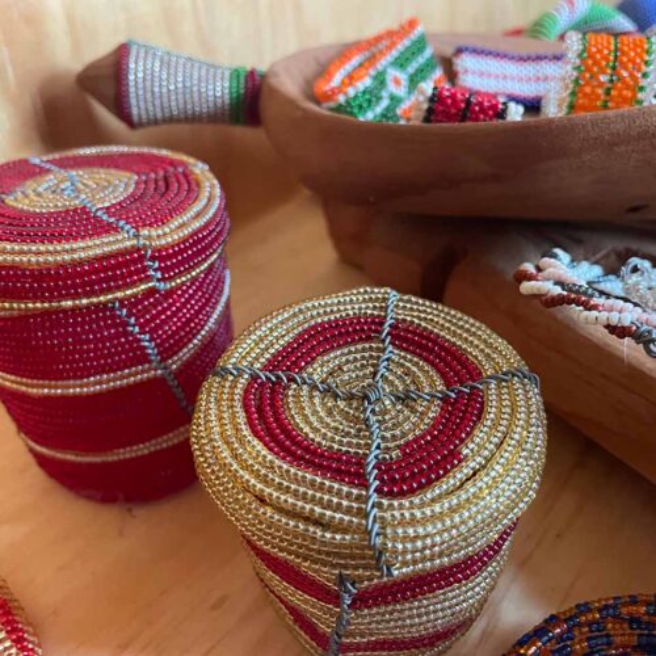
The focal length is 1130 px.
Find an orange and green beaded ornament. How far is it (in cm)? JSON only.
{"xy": [381, 75], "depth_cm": 39.8}
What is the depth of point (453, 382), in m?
0.300
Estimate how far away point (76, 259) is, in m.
0.306
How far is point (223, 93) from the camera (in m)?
0.398
